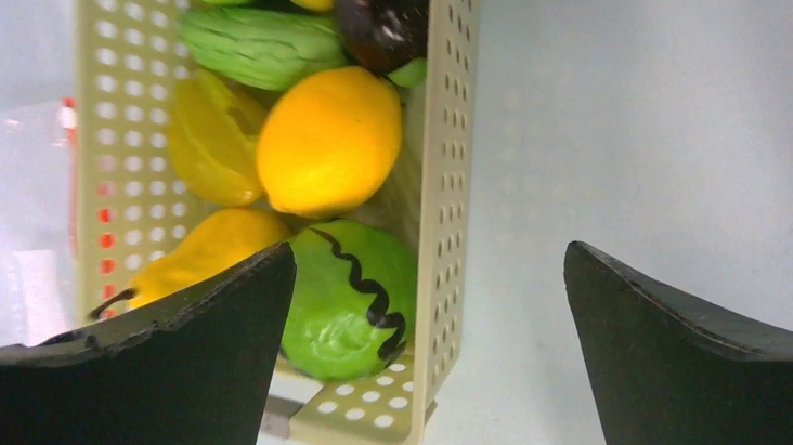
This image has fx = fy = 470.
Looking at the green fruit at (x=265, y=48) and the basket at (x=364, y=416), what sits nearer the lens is the basket.
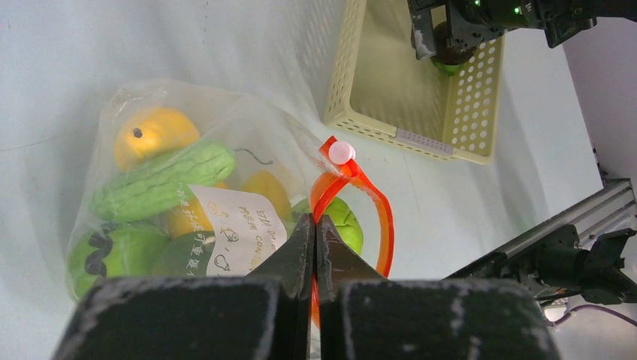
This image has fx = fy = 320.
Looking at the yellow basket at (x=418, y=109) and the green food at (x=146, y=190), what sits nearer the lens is the green food.
